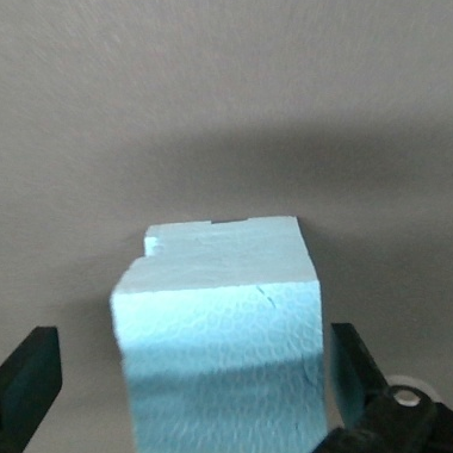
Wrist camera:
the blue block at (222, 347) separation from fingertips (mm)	45
